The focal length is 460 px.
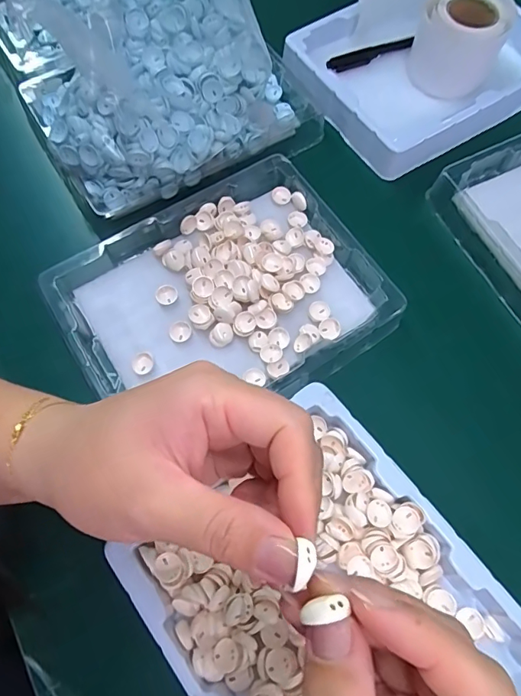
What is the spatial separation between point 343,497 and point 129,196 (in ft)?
0.913

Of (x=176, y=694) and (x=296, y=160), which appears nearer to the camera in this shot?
(x=176, y=694)

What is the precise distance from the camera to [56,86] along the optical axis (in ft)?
1.359

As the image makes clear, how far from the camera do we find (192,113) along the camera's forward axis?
34.8 centimetres

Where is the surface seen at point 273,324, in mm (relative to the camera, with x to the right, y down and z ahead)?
(10, -17, 333)

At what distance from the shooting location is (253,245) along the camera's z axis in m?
0.344

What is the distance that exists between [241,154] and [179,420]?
0.302 metres

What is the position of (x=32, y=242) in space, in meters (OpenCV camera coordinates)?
(-0.189, -0.088, 0.382)

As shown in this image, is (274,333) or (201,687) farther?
(274,333)

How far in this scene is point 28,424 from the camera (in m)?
0.192

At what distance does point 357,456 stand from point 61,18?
0.534m

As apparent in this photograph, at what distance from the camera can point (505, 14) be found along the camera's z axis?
0.388 metres

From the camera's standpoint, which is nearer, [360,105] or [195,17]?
[195,17]

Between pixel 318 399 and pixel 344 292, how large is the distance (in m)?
0.093

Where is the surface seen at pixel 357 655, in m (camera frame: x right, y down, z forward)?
(0.028, 0.089, 0.134)

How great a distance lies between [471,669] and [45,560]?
0.846 feet

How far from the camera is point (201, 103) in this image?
344mm

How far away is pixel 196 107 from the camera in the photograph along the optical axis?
1.134 ft

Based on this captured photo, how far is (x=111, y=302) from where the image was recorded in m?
0.348

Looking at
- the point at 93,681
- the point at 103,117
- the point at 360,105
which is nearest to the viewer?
the point at 93,681

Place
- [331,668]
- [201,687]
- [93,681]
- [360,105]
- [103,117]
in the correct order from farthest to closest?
[360,105] → [103,117] → [93,681] → [201,687] → [331,668]

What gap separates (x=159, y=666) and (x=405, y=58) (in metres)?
0.537

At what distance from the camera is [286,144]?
416 millimetres
